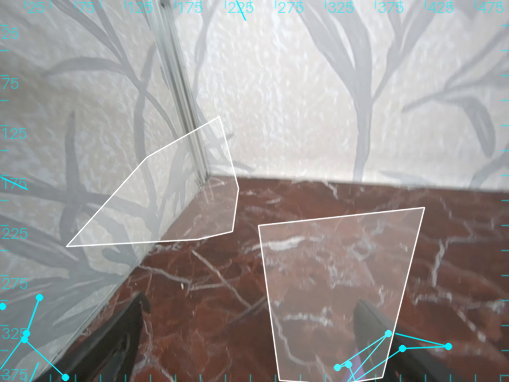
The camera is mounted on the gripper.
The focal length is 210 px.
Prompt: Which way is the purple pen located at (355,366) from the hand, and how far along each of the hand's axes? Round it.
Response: 4 inches right, 5 inches down, 2 inches forward

